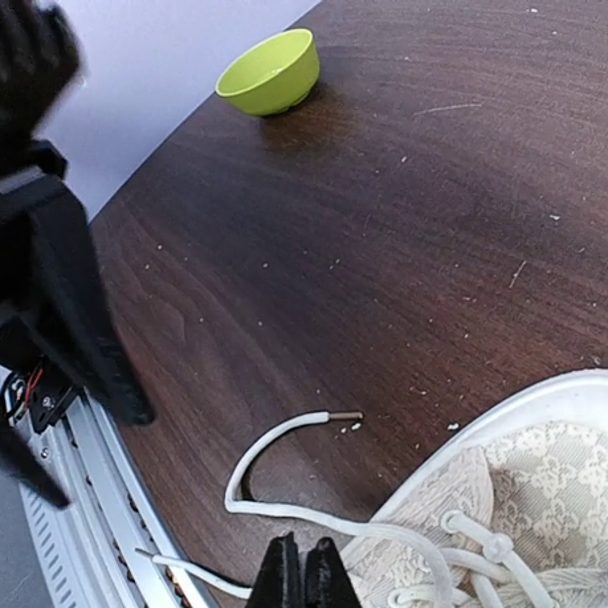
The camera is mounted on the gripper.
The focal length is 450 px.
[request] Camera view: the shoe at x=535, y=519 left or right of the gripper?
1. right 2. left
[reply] 1
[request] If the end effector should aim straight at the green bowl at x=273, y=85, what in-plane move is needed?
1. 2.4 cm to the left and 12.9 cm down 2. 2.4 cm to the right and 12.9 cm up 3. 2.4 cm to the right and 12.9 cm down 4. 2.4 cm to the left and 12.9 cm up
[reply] 4
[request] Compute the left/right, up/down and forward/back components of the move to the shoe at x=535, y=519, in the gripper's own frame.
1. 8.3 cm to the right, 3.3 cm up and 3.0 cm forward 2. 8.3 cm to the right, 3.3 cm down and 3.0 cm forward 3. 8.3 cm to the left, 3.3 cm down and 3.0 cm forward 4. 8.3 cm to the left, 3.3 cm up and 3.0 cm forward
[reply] 2
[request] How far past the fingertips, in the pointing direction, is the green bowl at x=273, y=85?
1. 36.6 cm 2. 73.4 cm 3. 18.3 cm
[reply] 1
